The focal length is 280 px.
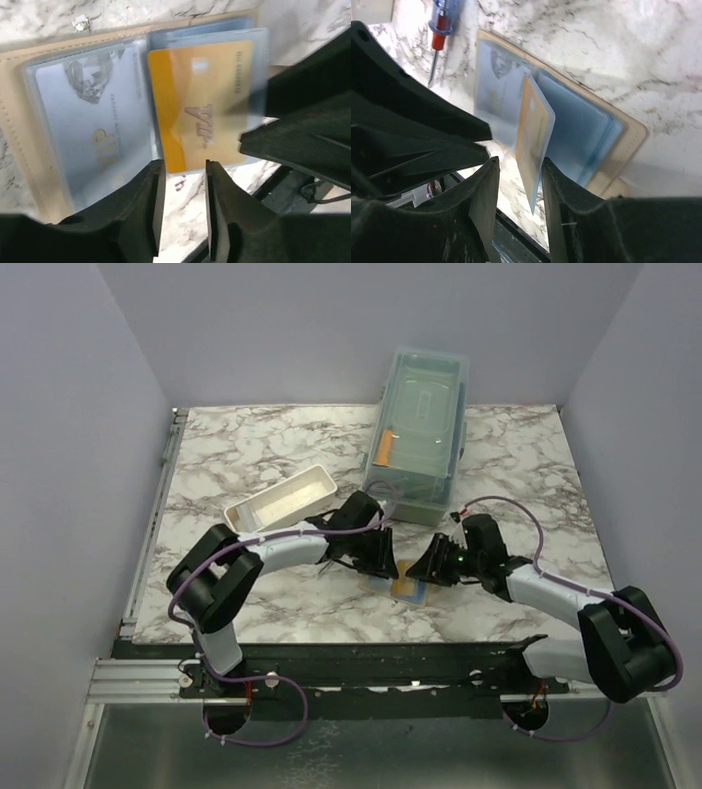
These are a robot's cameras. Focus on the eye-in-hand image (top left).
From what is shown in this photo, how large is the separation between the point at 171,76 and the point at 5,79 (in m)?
0.073

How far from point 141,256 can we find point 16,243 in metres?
0.058

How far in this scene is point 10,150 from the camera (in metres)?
0.134

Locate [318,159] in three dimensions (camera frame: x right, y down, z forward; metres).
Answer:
(0.074, 0.015, 0.138)

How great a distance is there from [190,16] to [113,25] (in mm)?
46

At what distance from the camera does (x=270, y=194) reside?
0.307 meters

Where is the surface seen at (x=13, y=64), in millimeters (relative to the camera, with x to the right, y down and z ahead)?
(-62, -26, 112)

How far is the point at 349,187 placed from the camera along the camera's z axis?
5.30 inches

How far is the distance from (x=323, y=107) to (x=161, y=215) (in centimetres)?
8.7

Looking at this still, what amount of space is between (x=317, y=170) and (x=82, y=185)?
122 millimetres

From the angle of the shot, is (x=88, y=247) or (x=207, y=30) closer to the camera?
(x=88, y=247)

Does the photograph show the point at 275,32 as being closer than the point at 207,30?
No

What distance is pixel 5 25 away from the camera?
0.114 metres

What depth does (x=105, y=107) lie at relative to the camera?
13.9cm

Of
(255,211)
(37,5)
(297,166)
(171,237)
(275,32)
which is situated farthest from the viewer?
(171,237)

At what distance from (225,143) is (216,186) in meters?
0.076

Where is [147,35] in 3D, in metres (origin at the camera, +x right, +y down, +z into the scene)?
(-0.014, -0.050, 0.146)

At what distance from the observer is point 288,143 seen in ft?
0.440

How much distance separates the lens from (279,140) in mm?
134

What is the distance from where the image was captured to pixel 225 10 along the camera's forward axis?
0.170 meters

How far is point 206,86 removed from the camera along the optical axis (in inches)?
5.98

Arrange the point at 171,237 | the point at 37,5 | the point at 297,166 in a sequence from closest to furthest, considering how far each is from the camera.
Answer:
the point at 37,5, the point at 297,166, the point at 171,237

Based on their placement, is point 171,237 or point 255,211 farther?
point 171,237
